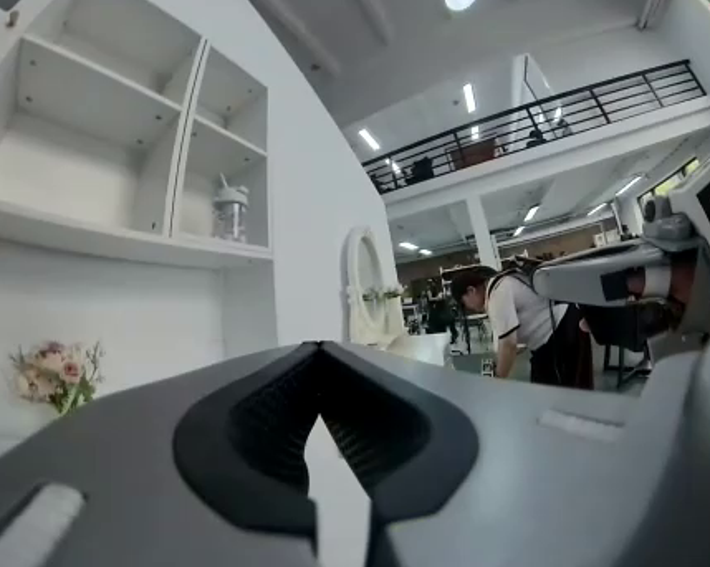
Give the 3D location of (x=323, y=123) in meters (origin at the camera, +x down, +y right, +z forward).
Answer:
(-1.105, -0.194, 1.482)

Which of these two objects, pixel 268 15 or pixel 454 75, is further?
pixel 454 75

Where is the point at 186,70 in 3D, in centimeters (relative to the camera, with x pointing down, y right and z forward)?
(-54.3, -43.1, 40.1)

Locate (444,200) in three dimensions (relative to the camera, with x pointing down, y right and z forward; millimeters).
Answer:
(-1218, 1399, 3642)

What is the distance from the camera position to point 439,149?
3945 mm

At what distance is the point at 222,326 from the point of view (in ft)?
2.336

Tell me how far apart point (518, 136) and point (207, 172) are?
481.3 cm

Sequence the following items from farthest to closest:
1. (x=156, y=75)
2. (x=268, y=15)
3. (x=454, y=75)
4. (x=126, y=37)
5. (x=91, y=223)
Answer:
(x=454, y=75), (x=268, y=15), (x=156, y=75), (x=126, y=37), (x=91, y=223)

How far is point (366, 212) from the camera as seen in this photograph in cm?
193.1

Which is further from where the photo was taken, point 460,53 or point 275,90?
point 460,53

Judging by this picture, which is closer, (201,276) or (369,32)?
(201,276)

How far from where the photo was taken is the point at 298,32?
111.81 inches

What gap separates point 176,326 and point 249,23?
1.579 m

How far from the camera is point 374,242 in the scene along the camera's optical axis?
171.9 centimetres

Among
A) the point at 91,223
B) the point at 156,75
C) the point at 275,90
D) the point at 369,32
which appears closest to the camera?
the point at 91,223

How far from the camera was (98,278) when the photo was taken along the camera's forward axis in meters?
0.401

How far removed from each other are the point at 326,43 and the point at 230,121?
4.441 meters

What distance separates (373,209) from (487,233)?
2.274 meters

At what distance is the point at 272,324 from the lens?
622mm

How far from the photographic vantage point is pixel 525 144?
3.424 m

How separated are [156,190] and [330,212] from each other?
1059 millimetres

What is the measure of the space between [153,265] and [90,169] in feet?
0.975

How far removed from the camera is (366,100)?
13.334ft
